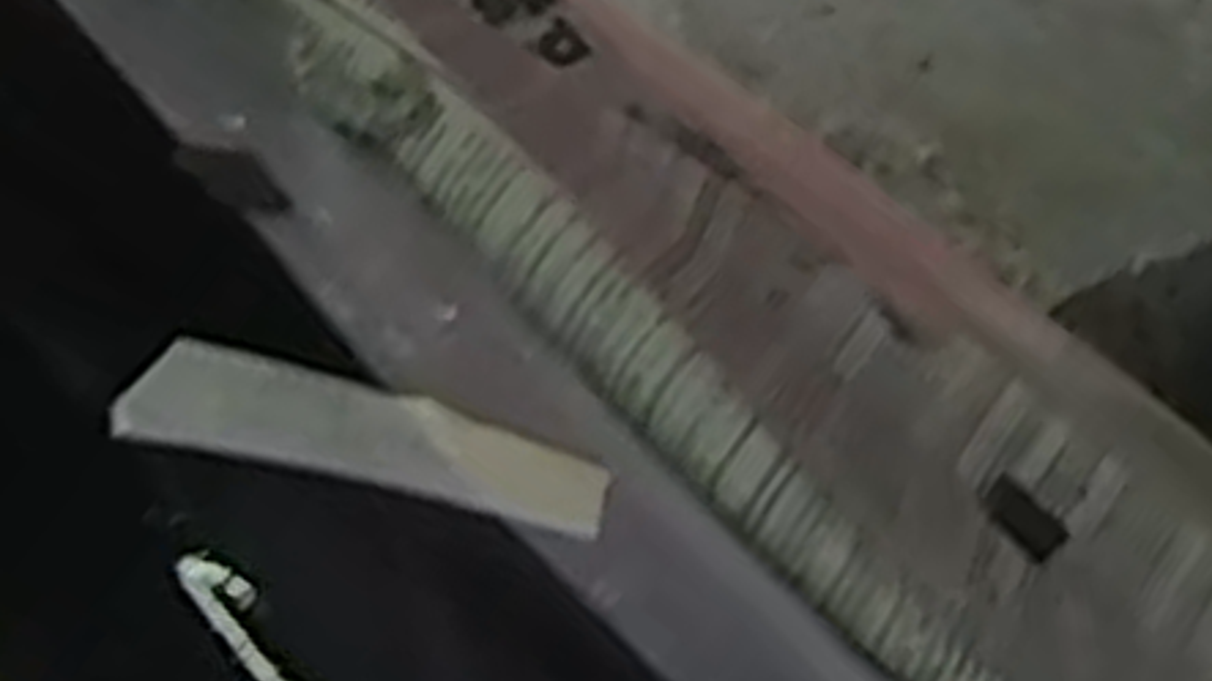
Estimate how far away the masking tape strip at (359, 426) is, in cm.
25.3
